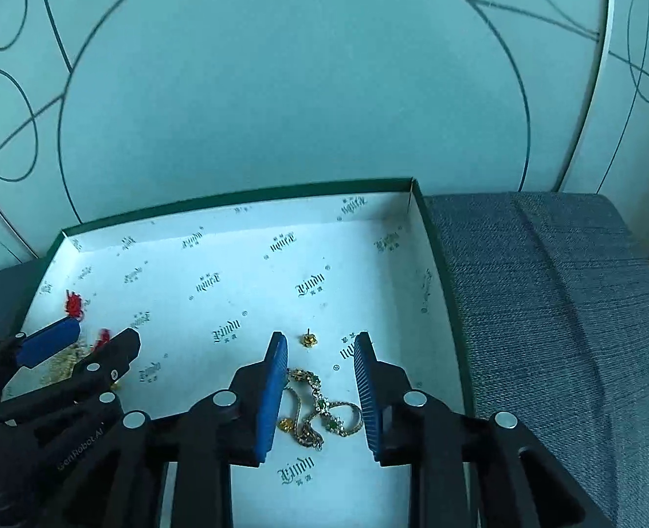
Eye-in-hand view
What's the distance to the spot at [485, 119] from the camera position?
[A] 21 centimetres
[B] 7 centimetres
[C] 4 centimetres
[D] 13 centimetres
[A]

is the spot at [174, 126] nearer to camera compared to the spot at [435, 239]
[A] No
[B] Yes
[A]

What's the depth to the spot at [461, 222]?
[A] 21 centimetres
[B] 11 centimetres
[A]

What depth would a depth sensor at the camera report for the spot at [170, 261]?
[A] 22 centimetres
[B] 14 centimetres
[A]

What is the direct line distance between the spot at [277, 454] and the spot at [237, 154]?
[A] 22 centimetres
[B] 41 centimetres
[A]

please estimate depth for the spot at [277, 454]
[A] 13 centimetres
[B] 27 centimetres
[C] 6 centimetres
[A]

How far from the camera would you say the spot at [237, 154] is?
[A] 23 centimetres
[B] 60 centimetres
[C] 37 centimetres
[A]

